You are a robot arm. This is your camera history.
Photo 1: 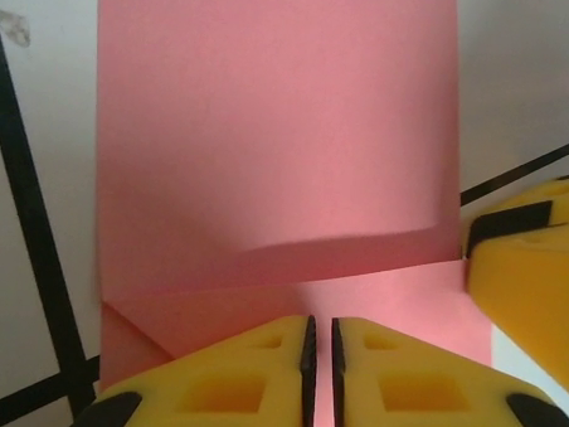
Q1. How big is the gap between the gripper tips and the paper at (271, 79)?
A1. 0.053 m

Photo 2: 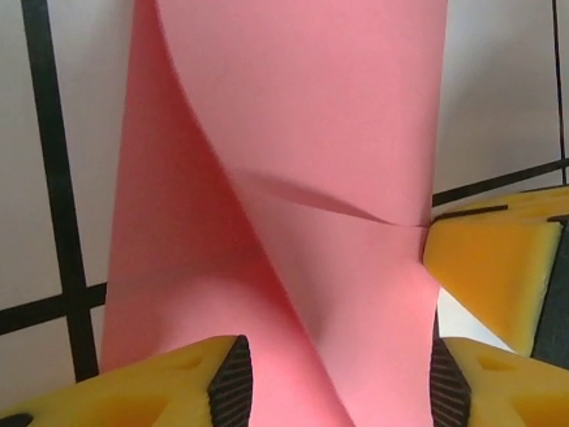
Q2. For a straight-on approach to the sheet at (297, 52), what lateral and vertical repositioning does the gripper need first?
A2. left: 0.010 m / up: 0.043 m

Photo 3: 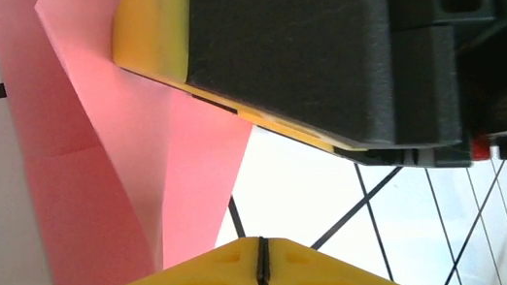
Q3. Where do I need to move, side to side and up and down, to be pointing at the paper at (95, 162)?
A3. left: 0.051 m / up: 0.007 m

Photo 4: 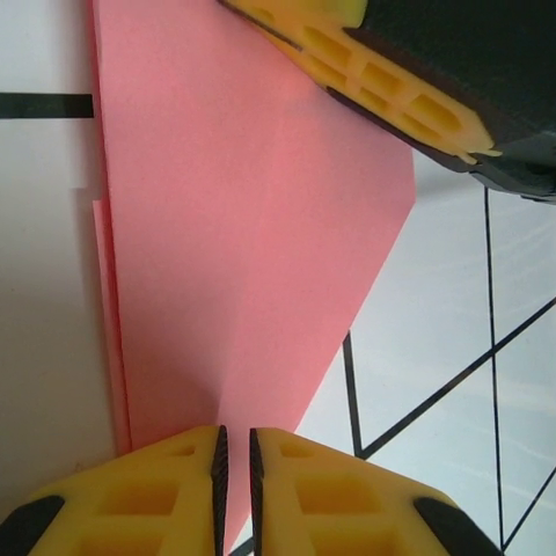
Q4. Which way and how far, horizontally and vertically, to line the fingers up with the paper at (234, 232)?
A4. left: 0.001 m / up: 0.037 m

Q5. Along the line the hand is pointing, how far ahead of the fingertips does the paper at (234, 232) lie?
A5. 0.026 m

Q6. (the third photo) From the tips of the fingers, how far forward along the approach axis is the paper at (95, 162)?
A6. 0.030 m

